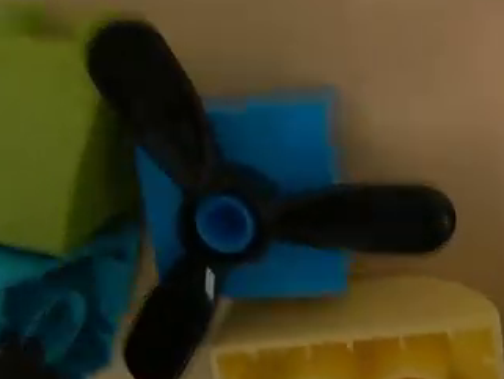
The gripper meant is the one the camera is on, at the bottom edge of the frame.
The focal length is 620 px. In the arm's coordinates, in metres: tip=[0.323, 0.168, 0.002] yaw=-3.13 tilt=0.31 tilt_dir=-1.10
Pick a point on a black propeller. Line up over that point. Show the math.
Black propeller: at (231, 222)
Spot straight below the gripper: (344, 353)
Gap right in the picture ≈ -0.017 m
Gap up in the picture ≈ 0.023 m
Picture right, in the arm's axes = (cos(yaw), sin(yaw)) = (cos(-3.13), sin(-3.13)) = (-1.000, -0.012)
Picture up, in the arm's axes = (-sin(yaw), cos(yaw)) = (0.012, -1.000)
Move = gap right × picture right + gap up × picture up = -0.017 × (-1.000, -0.012) + 0.023 × (0.012, -1.000) = (0.017, -0.023) m
Target = tip + move = (0.323, 0.168) + (0.017, -0.023) = (0.340, 0.145) m
Length of the move = √(0.017² + (-0.023)²) = 0.029 m
Already lined up (within 0.02 m)? 0.029 ≥ 0.02, so no
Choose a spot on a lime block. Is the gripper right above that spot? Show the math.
Lime block: at (0, 128)
Spot straight below the gripper: (344, 353)
Gap right in the picture ≈ -0.051 m
Gap up in the picture ≈ 0.038 m
Picture right, in the arm's axes = (cos(yaw), sin(yaw)) = (cos(-3.13), sin(-3.13)) = (-1.000, -0.012)
Picture up, in the arm's axes = (-sin(yaw), cos(yaw)) = (0.012, -1.000)
Move = gap right × picture right + gap up × picture up = -0.051 × (-1.000, -0.012) + 0.038 × (0.012, -1.000) = (0.051, -0.037) m
Target = tip + move = (0.323, 0.168) + (0.051, -0.037) = (0.374, 0.131) m
Length of the move = √(0.051² + (-0.037)²) = 0.063 m
Lined up (within 0.02 m)? 0.063 ≥ 0.02, so no
